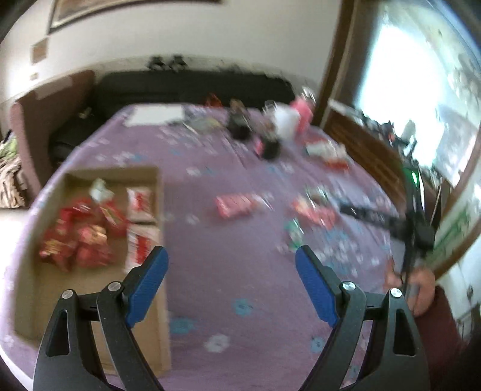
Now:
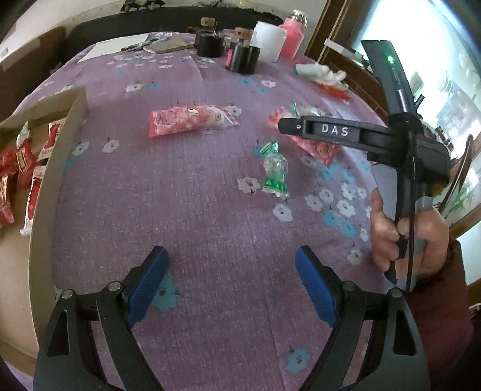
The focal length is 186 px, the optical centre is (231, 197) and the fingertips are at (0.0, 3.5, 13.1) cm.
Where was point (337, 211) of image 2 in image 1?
[335, 259]
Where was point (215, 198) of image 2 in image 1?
[265, 257]
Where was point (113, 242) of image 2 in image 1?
[210, 282]
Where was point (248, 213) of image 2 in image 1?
[284, 266]
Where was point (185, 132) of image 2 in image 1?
[242, 214]
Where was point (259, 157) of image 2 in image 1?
[287, 230]
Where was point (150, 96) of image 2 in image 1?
[210, 181]
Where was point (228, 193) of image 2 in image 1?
[272, 255]
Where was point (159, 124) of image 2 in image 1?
[225, 207]
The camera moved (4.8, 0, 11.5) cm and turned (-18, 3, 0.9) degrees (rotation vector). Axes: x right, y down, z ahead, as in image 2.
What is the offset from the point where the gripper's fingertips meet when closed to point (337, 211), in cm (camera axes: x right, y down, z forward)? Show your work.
In image 1: (335, 259)
Lens distortion: too large to triangulate
Depth by eye ≈ 17.1 cm
Right of the camera ≈ 11.1 cm
Down from the camera ≈ 1.5 cm
Offset = (right, down, depth) − fingertips = (11.1, 1.5, 17.1) − (0.0, 3.5, 13.1) = (11.1, -2.0, 4.0) cm
Would closing now pinch that exact spot? no
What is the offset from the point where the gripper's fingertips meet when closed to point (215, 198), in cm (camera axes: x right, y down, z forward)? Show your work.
In image 1: (265, 257)
Lens distortion: too large to triangulate
Depth by eye ≈ 14.9 cm
Right of the camera = (x − centre x) × depth ÷ focal length = (215 − 231) × 14.9 ÷ 186 = -1.3 cm
Down from the camera = (y − centre y) × depth ÷ focal length = (198 − 197) × 14.9 ÷ 186 = 0.1 cm
Offset = (right, down, depth) − fingertips = (-1.3, 0.1, 14.9) − (0.0, 3.5, 13.1) = (-1.3, -3.4, 1.8) cm
Would closing now pinch that exact spot? no
